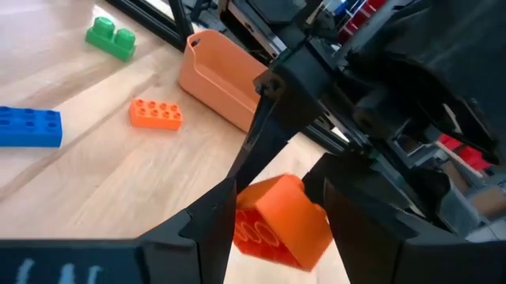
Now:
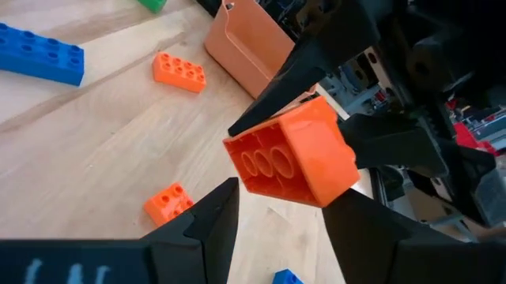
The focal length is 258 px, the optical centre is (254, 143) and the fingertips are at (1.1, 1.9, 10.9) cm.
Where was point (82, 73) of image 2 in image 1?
[61, 135]
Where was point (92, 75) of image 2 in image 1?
[70, 134]
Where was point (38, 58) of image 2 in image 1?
[16, 129]
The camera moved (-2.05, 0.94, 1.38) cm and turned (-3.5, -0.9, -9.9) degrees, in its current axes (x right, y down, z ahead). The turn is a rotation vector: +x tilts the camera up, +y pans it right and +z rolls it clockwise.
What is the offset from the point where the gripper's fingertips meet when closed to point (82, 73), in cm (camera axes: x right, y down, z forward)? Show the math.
Match in image 1: (61, 135)
Lens distortion: small
With the camera's turn undone = (61, 135) rotated by (3.5, 0.9, 9.9) degrees = (71, 87)
Shift in y = 87 − 73 = 14 px
Pixels from centre = 87 − 143 = -56 px
Depth = (focal length × move down − pixels from centre × move ahead) ÷ shift = (258 × 0.94 − (-56) × 1.38) ÷ 14 = (242.52 − (-77.28)) ÷ 14 = 319.8 ÷ 14 = 22.8 cm
Right of the camera ≈ -15.4 cm
Down from the camera ≈ -6.3 cm
Offset = (right, down, depth) − fingertips = (-15.4, -6.3, 22.8) − (1.1, 1.9, 10.9) = (-16.5, -8.2, 11.9) cm
Would closing now pinch that exact spot? no
